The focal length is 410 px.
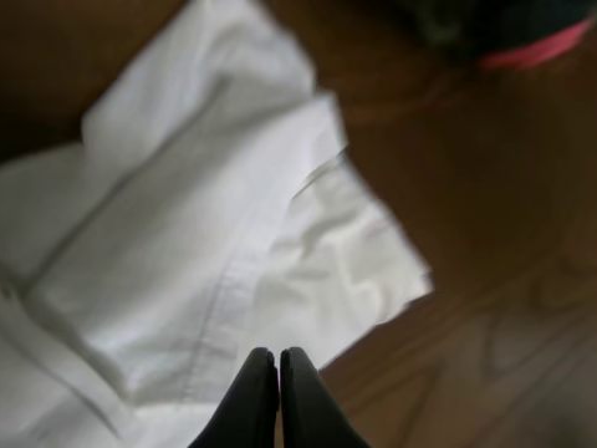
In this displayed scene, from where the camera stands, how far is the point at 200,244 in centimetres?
18.9

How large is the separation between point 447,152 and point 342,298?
20.0 centimetres

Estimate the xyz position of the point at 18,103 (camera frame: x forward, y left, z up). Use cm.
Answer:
(19.1, 13.9, 5.9)

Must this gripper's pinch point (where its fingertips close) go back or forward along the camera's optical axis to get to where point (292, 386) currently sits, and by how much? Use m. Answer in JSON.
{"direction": "back", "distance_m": 0.023}

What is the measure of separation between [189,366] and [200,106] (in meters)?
0.133

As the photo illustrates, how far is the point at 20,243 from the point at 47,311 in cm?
3.5

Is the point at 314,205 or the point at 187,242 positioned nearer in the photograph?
the point at 187,242

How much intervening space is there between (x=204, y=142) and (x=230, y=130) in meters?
0.014

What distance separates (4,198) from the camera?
177 millimetres

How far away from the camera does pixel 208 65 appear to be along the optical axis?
23.6 centimetres

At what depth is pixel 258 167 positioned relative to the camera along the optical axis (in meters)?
0.200

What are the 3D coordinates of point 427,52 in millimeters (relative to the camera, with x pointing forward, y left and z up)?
(381, -119, 160)

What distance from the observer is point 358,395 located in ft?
0.847

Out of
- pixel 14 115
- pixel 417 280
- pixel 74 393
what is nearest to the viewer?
pixel 74 393

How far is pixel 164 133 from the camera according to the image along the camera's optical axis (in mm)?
207

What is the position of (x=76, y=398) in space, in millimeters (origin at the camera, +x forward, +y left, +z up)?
(160, 91, -72)

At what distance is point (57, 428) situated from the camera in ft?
0.508

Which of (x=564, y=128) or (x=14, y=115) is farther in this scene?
(x=564, y=128)

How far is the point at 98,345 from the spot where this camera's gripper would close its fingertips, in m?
0.108

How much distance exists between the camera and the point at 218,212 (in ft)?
0.632

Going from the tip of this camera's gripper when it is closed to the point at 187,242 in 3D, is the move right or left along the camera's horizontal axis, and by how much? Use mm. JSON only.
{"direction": "left", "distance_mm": 46}

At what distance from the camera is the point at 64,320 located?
0.540 feet

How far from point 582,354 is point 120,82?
0.464 meters

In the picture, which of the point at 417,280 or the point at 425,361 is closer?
the point at 417,280

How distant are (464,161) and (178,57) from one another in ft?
0.870

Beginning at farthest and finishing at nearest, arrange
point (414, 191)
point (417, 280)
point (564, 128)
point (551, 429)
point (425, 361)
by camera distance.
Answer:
1. point (564, 128)
2. point (551, 429)
3. point (414, 191)
4. point (425, 361)
5. point (417, 280)

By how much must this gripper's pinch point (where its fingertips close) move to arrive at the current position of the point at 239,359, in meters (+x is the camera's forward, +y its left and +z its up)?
(0.094, 0.022, -0.030)
